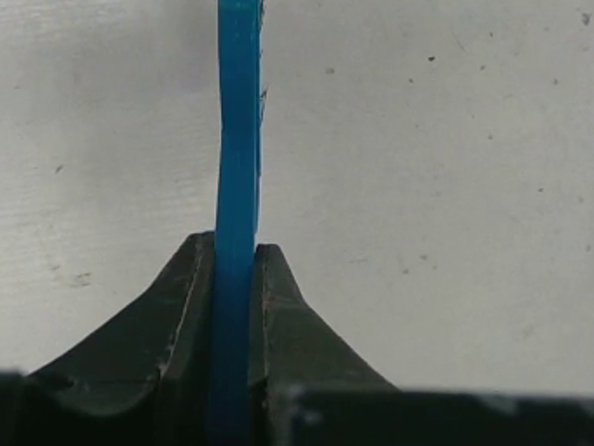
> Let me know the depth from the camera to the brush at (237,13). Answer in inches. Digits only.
5.1
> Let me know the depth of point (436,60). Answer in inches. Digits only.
12.0
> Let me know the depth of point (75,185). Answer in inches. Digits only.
11.2
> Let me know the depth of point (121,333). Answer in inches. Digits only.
3.7
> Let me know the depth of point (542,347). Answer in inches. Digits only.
14.5
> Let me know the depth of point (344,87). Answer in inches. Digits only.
11.8
